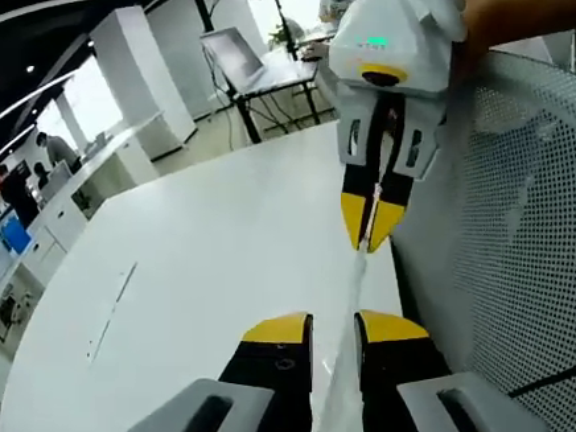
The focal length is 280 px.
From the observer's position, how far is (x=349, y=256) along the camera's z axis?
40.4 cm

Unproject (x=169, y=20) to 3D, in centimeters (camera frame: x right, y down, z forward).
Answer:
(-229.0, -336.0, 381.3)

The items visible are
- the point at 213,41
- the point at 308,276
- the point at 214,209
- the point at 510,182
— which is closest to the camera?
the point at 510,182

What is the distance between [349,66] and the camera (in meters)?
0.144

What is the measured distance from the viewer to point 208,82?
4518 mm

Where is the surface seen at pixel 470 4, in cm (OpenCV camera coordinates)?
(15.0, -17.7, 14.8)

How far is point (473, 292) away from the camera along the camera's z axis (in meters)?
0.219

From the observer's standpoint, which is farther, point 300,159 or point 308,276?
point 300,159

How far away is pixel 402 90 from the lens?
0.167m

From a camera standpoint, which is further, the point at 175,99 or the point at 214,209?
the point at 175,99

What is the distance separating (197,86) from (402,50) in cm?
529.5

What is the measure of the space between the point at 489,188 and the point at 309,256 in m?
0.293

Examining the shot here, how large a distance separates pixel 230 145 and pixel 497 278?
334.4 cm

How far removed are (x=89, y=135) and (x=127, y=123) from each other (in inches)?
33.77

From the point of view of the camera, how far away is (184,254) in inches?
22.80

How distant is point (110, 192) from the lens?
3.141 meters

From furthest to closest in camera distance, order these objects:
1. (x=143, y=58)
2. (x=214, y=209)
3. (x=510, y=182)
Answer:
(x=143, y=58) → (x=214, y=209) → (x=510, y=182)

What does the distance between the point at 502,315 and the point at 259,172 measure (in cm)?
63.1

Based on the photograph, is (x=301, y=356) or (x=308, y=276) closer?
(x=301, y=356)

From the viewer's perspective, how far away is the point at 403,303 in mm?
348

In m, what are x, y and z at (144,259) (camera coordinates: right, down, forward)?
(-0.359, 0.115, 0.630)

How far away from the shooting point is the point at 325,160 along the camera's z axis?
0.634 meters

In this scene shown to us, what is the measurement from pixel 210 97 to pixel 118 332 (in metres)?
4.979
